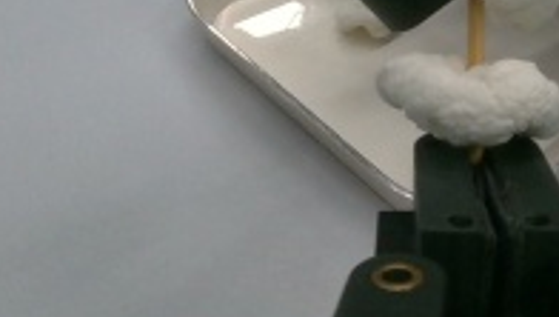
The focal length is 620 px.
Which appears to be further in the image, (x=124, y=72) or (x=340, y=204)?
(x=124, y=72)

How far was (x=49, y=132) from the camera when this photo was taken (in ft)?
0.693

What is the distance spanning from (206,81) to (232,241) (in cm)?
6.9

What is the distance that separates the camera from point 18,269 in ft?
0.585

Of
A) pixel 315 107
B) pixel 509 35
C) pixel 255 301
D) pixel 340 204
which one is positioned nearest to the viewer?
pixel 255 301

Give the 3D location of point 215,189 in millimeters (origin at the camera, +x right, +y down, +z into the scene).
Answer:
(-18, 9, 196)

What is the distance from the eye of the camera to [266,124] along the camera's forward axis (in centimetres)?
21.4

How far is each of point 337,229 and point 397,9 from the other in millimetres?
72

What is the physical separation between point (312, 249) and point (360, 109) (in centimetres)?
5.9

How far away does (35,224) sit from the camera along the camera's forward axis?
7.40 inches

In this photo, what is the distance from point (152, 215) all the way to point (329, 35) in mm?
101

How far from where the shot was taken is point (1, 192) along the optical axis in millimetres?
196

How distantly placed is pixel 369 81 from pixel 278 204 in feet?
0.208

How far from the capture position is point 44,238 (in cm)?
18.5

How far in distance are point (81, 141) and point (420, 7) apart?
11.5cm

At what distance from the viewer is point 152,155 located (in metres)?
0.205

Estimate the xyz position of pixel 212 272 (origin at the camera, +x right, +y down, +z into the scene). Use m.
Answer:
(-0.017, 0.031, 0.176)

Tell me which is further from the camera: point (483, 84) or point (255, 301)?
point (255, 301)

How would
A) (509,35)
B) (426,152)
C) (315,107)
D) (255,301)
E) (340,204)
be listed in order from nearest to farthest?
(426,152) → (255,301) → (340,204) → (315,107) → (509,35)

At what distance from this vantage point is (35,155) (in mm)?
205

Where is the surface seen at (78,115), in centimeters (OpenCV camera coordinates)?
(-6.3, -1.4, 21.6)

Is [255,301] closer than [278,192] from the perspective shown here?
Yes

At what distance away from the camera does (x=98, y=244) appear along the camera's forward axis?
0.601 ft
